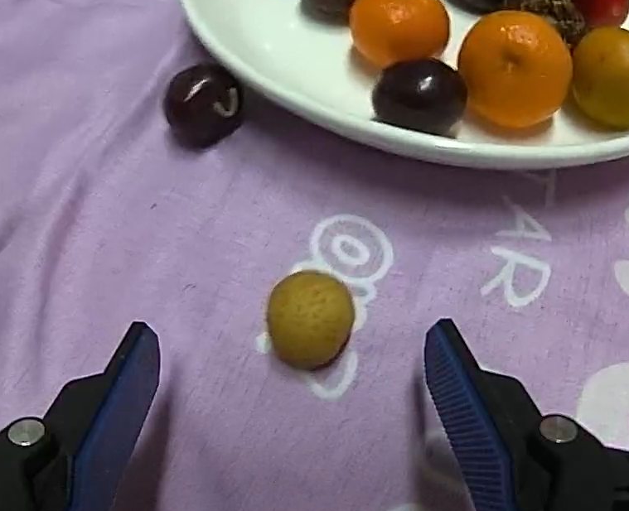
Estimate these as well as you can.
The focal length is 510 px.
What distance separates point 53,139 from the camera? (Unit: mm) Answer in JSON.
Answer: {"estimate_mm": 190}
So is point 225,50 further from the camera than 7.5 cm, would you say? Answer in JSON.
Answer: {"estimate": true}
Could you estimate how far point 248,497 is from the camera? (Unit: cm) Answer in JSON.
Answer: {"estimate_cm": 12.7}
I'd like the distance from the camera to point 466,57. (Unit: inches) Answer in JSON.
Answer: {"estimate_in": 6.1}
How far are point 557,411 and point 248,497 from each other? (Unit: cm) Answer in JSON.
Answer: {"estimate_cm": 9.0}
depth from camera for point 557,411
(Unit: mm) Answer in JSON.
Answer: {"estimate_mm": 131}
